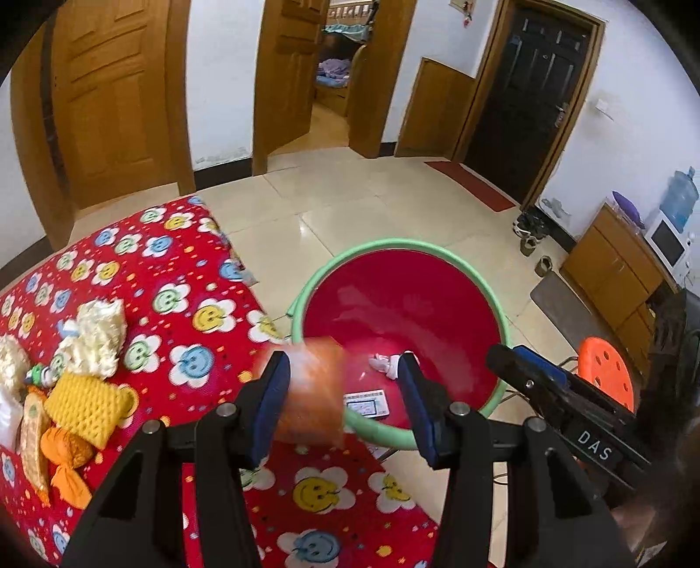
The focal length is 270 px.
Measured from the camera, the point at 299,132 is 193.7 cm away.
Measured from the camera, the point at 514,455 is 5.7 cm away.
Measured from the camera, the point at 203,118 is 99.2 cm away.
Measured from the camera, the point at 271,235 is 112.9 cm away.
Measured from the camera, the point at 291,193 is 136.4 cm away.
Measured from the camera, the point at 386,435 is 18.3 cm away.
